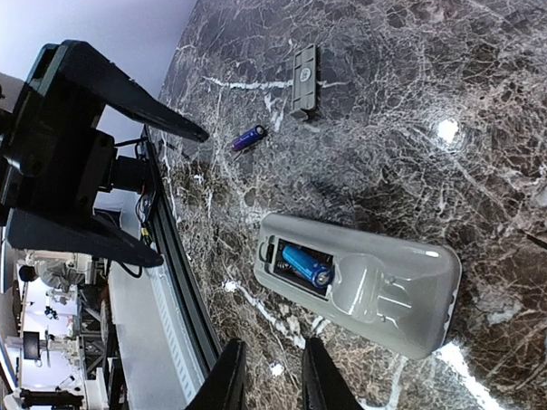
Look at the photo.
Prompt: How much more forward travel do the fingers need to be level with the small grey battery cover at (305, 59)?
Response: roughly 18.0 cm

Prompt: Find the gripper-frame vertical offset from the pointing axis to the small grey battery cover at (305, 59).
Response: up 8.4 cm

Prompt: how much left or right till im lined up with the small grey battery cover at (305, 59)
Response: right 2.3 cm

